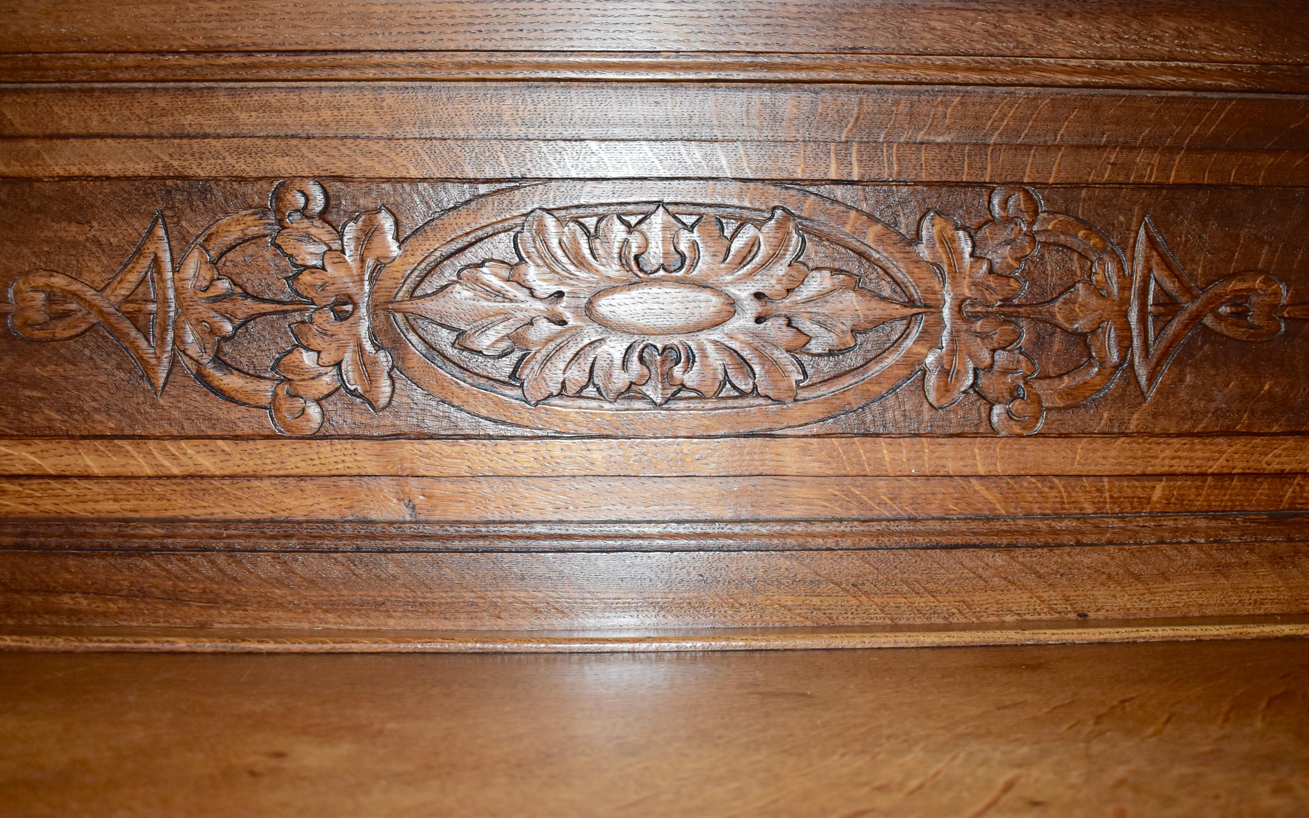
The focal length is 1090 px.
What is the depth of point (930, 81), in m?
0.64
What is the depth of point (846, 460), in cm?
66.3
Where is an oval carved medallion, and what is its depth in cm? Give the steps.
Location: (656, 308)
Endpoints: (373, 308), (935, 308)
Size in pixels = 935 - 373 = 562 px
Physical size ≈ 34.0 cm
Distance = focal length · physical size / size in pixels = 1090 · 34.0 / 562 = 65.9 cm
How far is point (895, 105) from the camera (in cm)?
64.7
